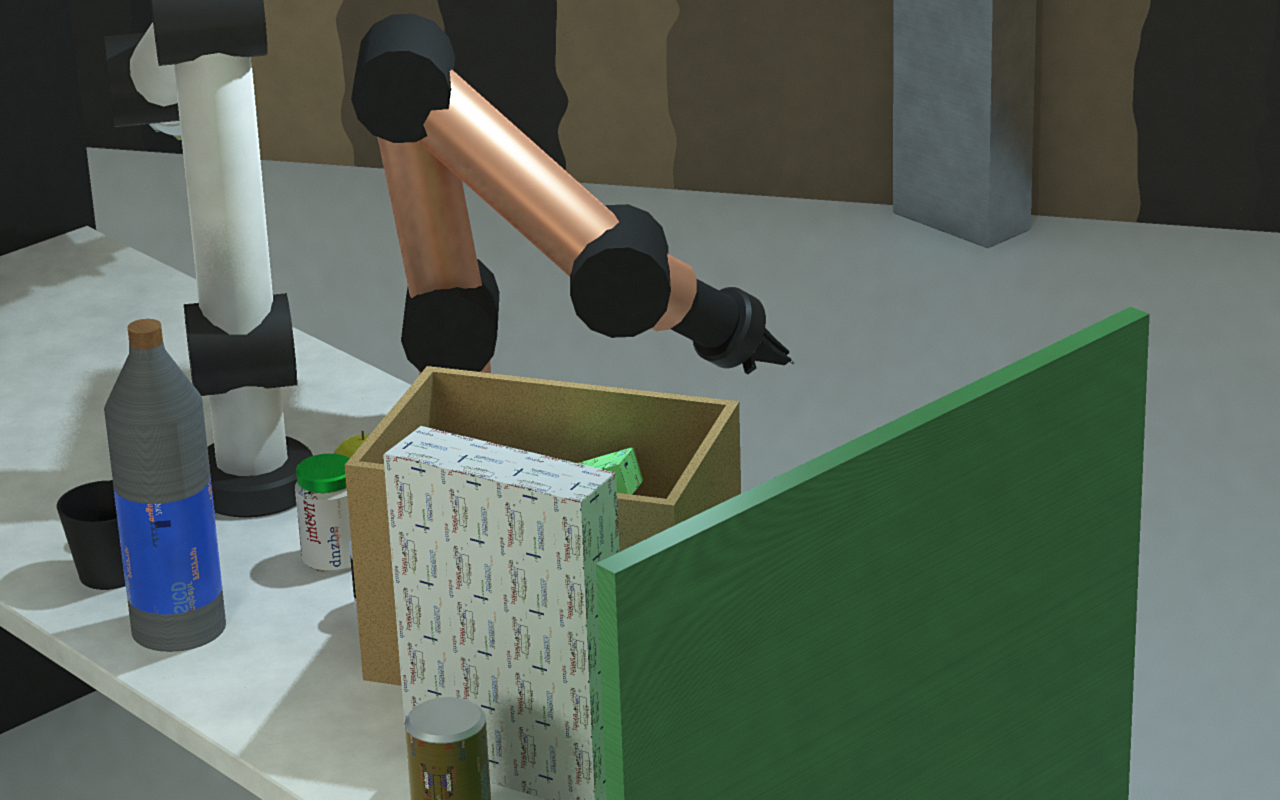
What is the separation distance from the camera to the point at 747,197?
539.9 cm

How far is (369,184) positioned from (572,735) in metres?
2.970

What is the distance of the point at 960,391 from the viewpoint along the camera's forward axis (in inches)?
96.74

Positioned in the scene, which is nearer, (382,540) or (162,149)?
(382,540)

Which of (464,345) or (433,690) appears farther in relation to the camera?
(464,345)

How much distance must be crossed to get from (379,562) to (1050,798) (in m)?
0.619

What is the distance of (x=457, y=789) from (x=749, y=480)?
1.956 meters

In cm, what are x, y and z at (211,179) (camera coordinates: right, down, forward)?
(-40.5, -20.8, 299.9)

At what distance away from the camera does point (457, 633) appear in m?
2.654

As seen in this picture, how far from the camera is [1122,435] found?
2.599m

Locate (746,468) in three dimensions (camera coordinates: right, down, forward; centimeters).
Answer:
(15.2, 9.8, 452.6)

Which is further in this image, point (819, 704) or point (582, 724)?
point (582, 724)

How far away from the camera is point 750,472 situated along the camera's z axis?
4.515 metres

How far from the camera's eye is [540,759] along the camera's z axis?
8.747 ft

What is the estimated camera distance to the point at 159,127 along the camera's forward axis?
10.932ft

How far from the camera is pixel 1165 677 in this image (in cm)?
399.2

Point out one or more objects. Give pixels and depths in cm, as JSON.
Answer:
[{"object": "box", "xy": [505, 600], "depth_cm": 261.1}, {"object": "cup", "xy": [93, 534], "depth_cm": 298.5}]

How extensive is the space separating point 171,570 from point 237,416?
0.276m
